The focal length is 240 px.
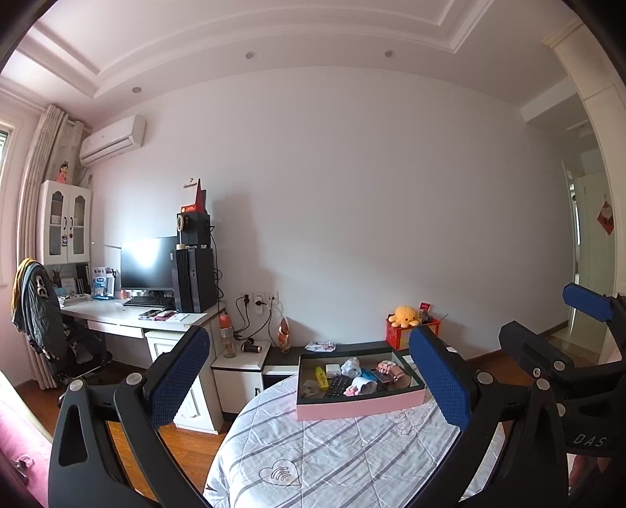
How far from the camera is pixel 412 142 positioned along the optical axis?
5.118ft

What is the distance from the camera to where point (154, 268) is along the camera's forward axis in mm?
1406

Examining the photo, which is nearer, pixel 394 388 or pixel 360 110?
pixel 394 388

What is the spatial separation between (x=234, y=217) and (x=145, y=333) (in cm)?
93.6

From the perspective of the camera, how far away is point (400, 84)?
155.1 centimetres

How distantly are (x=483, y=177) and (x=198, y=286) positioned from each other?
2280mm

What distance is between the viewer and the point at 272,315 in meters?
1.56

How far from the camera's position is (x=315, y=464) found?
0.29 m

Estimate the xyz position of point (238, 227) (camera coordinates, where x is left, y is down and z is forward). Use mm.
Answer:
(461, -201, 1561)

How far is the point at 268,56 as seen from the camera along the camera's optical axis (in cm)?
136.2

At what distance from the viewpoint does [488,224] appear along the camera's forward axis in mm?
1561

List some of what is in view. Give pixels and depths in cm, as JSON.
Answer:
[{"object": "shallow pink-sided box", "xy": [360, 405], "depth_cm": 42.0}, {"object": "quilt-covered round table", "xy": [313, 461], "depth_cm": 29.6}]

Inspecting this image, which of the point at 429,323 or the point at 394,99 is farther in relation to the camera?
the point at 394,99

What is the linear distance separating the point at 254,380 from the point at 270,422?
2.875 feet

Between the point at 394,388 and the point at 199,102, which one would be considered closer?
the point at 394,388

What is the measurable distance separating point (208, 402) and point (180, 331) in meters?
0.45

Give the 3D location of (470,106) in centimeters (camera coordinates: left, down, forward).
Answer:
(-154.4, -143.4, 155.0)

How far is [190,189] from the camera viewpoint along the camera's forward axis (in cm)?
131.8
